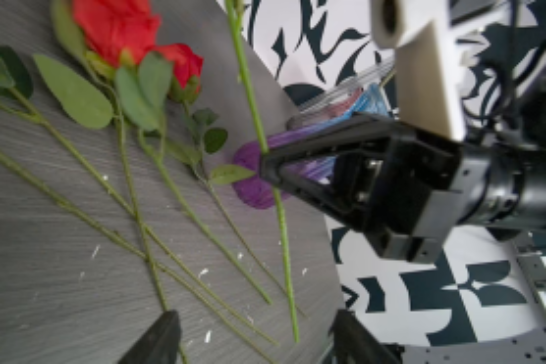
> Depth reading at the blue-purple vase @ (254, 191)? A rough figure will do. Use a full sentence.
The blue-purple vase @ (254, 191) is at a depth of 14 inches.
